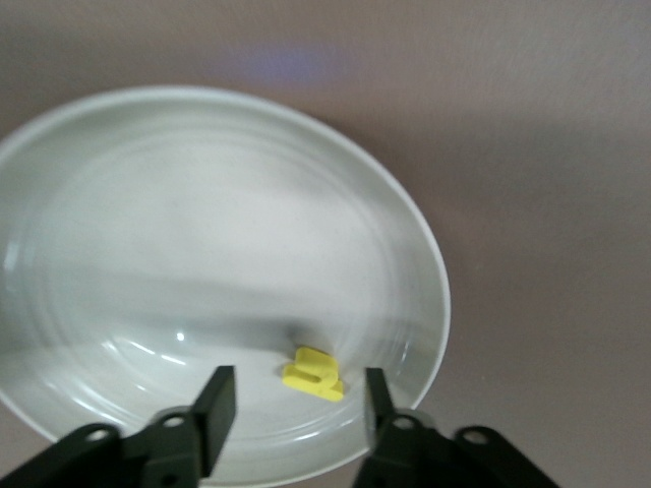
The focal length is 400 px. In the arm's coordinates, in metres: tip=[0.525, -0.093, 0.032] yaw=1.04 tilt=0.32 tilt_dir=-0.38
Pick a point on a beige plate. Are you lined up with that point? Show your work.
Beige plate: at (123, 203)
Going straight down, the gripper lands at: (301, 341)
Error right in the picture ~ -0.069 m
Error up in the picture ~ 0.073 m
Picture right, in the arm's axes = (cos(yaw), sin(yaw)) = (cos(1.04), sin(1.04)) = (0.506, 0.862)
Picture up, in the arm's axes = (-sin(yaw), cos(yaw)) = (-0.862, 0.506)
Move = error right * picture right + error up * picture up = -0.069 * (0.506, 0.862) + 0.073 * (-0.862, 0.506) = (-0.098, -0.023) m
Target = tip + move = (0.525, -0.093) + (-0.098, -0.023) = (0.427, -0.116) m
Length of the move = sqrt((-0.098)**2 + (-0.023)**2) = 0.101 m
Lined up (within 0.02 m)? 0.101 >= 0.02, so no
